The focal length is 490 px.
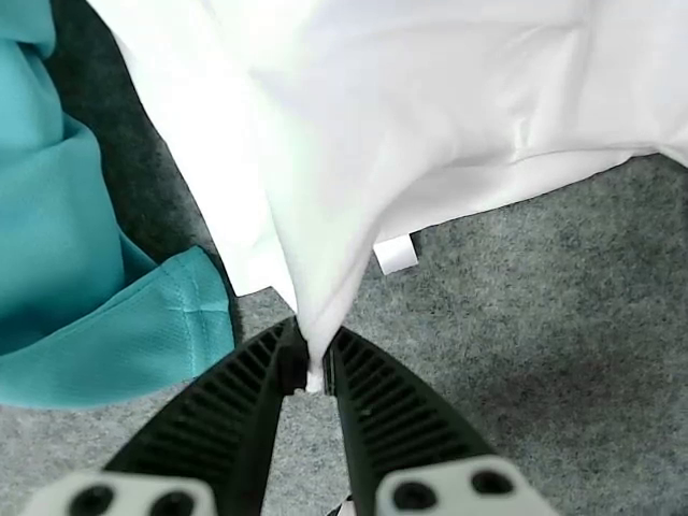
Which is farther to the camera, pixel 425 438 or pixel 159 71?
pixel 159 71

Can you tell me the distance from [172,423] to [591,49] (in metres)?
0.16

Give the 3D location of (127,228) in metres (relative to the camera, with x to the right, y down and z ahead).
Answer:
(-0.075, -0.010, 0.183)

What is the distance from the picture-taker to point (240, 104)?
0.510 ft

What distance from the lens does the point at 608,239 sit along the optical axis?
17.9 cm

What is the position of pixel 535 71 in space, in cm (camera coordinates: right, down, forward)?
(6.4, -5.7, 15.2)

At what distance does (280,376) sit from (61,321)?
0.276 ft

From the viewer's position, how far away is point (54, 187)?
0.467 ft

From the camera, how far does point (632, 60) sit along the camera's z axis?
151 millimetres

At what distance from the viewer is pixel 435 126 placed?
153 mm

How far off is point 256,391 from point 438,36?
117 millimetres

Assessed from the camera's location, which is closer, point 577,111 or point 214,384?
point 214,384

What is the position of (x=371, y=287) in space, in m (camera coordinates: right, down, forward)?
(0.016, 0.013, 0.189)

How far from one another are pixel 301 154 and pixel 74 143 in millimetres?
69

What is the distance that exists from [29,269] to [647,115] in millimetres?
194

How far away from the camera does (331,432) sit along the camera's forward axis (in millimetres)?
215

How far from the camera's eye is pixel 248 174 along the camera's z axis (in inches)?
6.43

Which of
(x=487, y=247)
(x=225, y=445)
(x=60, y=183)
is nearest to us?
(x=225, y=445)

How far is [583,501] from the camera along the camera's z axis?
0.738 ft

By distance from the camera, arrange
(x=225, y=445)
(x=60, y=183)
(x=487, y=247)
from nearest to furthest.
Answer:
(x=225, y=445), (x=60, y=183), (x=487, y=247)

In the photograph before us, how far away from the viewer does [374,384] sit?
10.4 cm

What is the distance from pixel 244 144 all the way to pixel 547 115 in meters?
0.10
